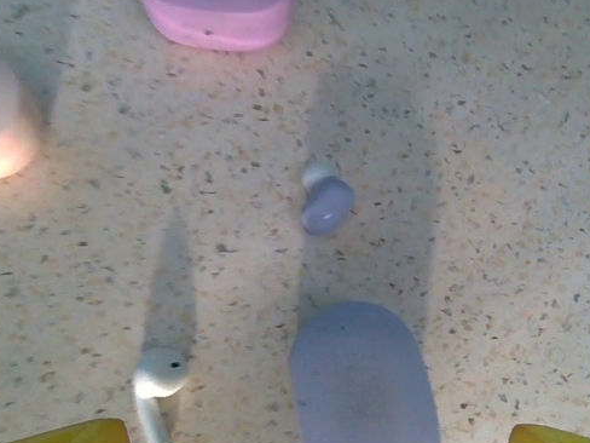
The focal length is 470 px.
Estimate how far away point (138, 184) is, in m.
0.17
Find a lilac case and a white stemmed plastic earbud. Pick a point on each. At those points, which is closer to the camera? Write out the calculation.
Lilac case: at (239, 18), depth ≈ 16.8 cm
White stemmed plastic earbud: at (161, 372), depth ≈ 14.6 cm
Depths: 14.6 < 16.8
Closer to the camera: white stemmed plastic earbud
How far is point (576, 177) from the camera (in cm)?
18.7
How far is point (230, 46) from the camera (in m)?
0.18
